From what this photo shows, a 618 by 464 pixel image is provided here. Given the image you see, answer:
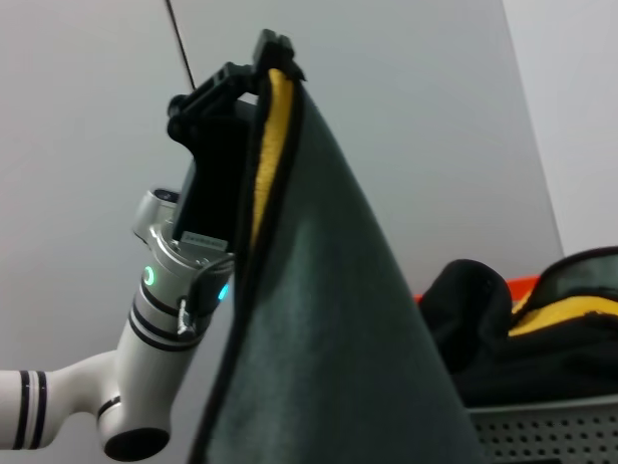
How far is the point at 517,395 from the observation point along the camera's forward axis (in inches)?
16.62

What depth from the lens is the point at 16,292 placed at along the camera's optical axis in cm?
71.7

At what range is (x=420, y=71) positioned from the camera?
72.9cm

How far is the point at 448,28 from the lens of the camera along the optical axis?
0.730 meters

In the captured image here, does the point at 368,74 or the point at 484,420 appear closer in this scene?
the point at 484,420

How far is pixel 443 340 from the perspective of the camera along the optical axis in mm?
487

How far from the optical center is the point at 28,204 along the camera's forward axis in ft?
2.335

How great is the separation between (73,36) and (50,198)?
0.608 feet

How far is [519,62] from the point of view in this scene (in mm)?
739

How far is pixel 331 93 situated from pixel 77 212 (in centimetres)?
32.6

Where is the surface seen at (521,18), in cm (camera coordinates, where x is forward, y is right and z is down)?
(71.5, 24.9, -25.0)

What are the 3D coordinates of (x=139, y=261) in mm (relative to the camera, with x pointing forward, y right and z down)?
(712, -197, 34)

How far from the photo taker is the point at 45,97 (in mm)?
705

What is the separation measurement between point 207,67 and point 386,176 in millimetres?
245

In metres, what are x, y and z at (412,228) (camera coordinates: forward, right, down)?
(0.735, 0.126, -0.004)

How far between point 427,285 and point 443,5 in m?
0.336

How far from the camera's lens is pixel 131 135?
27.65 inches

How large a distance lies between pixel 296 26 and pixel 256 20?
47 millimetres

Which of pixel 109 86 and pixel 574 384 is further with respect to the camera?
pixel 109 86

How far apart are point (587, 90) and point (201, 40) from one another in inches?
16.93
